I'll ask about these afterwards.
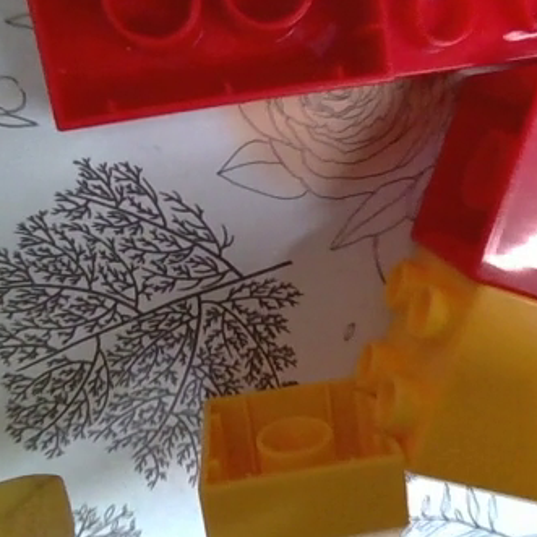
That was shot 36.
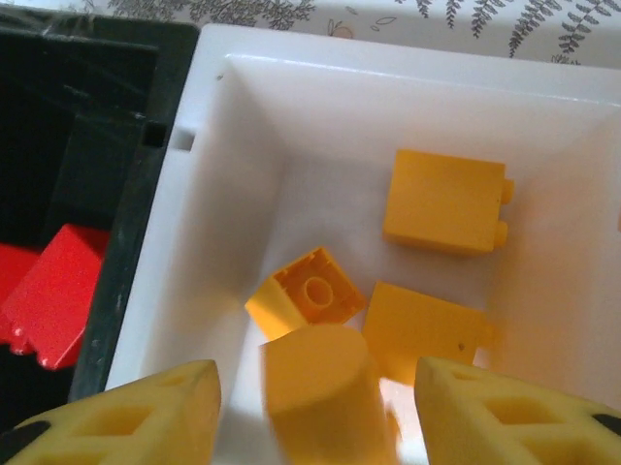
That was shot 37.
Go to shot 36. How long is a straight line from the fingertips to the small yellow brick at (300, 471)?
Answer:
0.2 inches
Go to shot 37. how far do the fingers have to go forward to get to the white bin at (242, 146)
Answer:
2.2 inches
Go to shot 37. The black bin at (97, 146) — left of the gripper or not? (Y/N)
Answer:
Y
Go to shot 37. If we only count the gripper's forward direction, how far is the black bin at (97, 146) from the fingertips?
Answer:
5.1 inches
